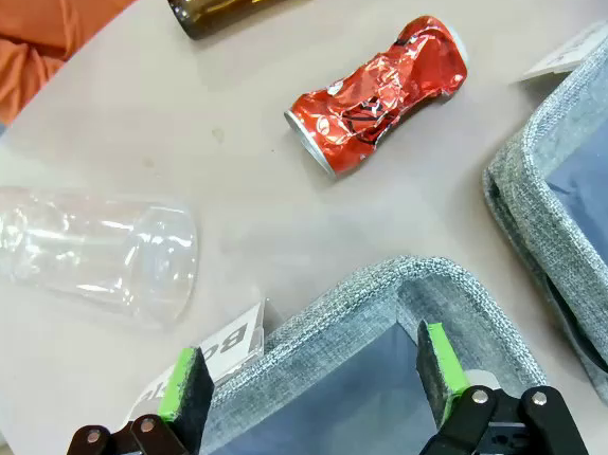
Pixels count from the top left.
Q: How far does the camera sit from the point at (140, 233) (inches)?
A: 10.5 in
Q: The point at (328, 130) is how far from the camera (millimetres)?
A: 212 mm
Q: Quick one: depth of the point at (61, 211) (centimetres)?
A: 28.1 cm
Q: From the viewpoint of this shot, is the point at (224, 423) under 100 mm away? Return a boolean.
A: False
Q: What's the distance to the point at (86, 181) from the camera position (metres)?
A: 0.281 m
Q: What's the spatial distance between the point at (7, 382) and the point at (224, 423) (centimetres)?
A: 23.6 cm
